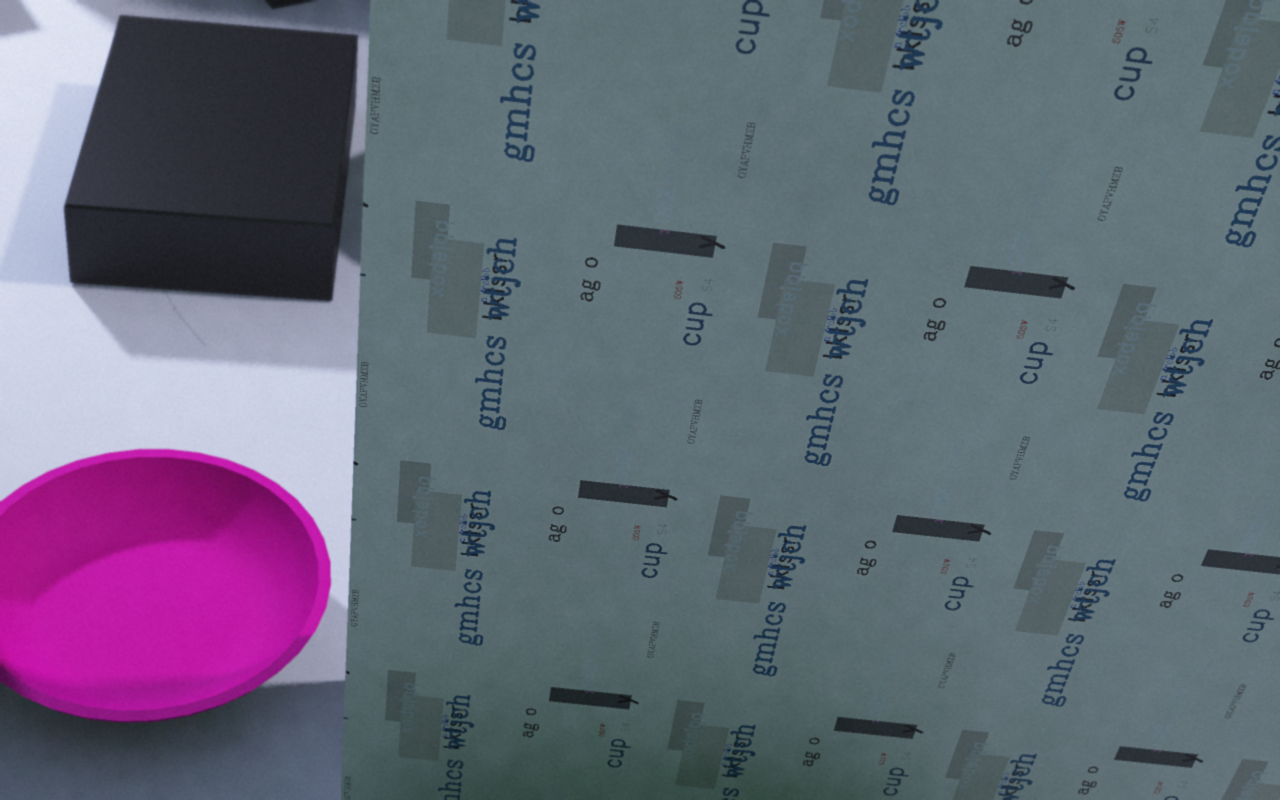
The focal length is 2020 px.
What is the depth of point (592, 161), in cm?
31.8
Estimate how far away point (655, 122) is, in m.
0.313
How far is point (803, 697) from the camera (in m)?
0.403
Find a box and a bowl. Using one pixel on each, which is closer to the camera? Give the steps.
Box: at (215, 160), depth ≈ 58.3 cm
Bowl: at (154, 584), depth ≈ 49.3 cm
Comparison: 49.3 < 58.3
Answer: bowl
